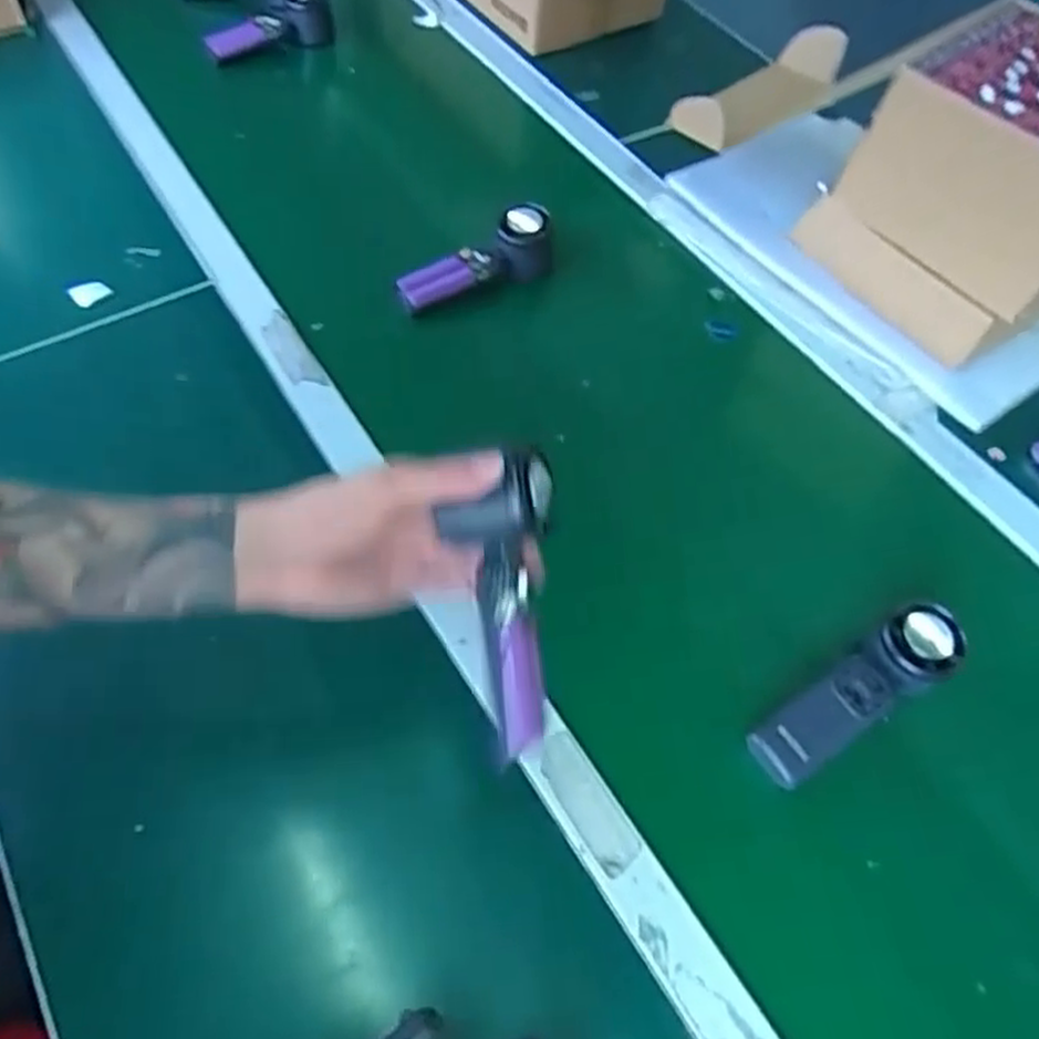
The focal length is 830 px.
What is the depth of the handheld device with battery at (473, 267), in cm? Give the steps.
Endpoints: (407, 312), (551, 220)
Actual span ≈ 16.5 cm
Span in the image = √((551 − 407)² + (312 − 220)²) = 171 px
Depth = focal length × actual span ÷ span in the image = 830 × 16.5 ÷ 171 = 80.1 cm
